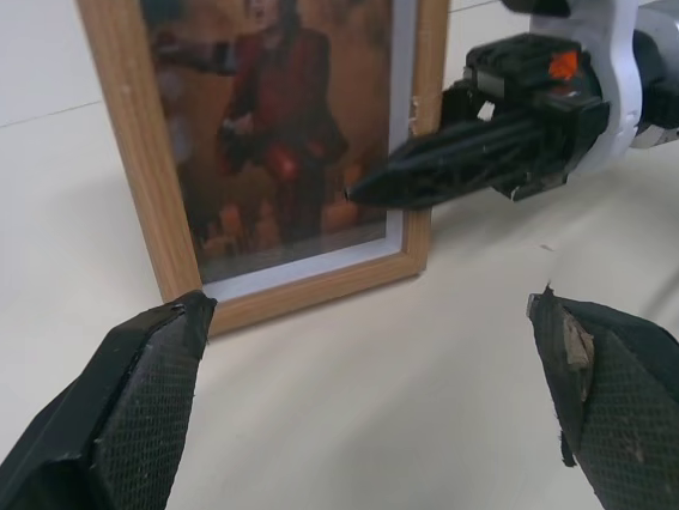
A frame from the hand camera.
Which is nearer to the camera, would you say: the spot at column 274, row 297 or the spot at column 371, row 465?
The spot at column 371, row 465
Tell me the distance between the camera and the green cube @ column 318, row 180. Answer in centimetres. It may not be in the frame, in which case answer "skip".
skip
Is a portrait visible? True or false?
True
So how far away from us is the spot at column 192, row 362 in this picture (centimetres)?
9.4 centimetres
